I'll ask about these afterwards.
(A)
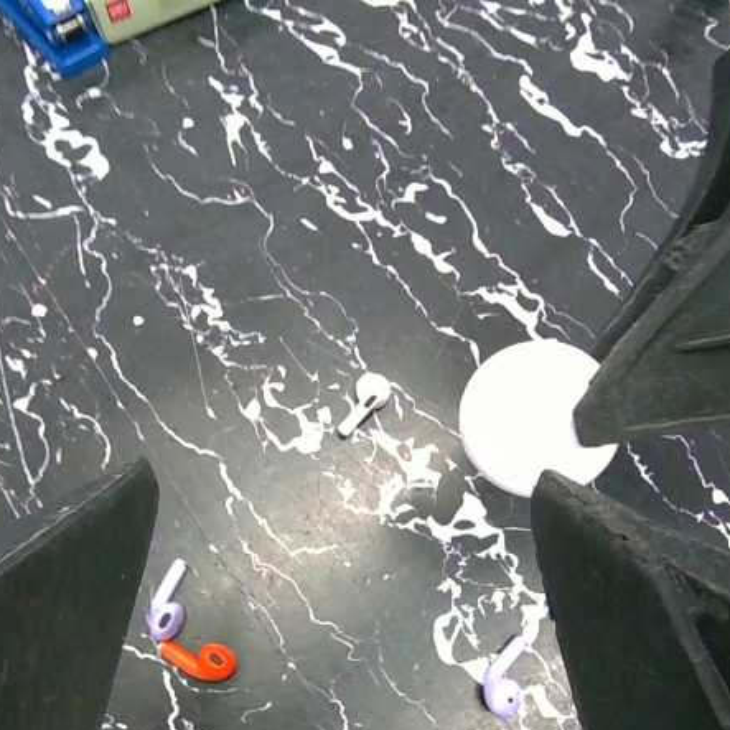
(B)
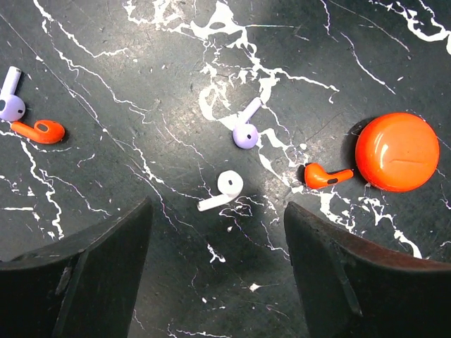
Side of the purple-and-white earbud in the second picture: left.
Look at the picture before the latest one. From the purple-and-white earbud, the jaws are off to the left as seen in the photo.
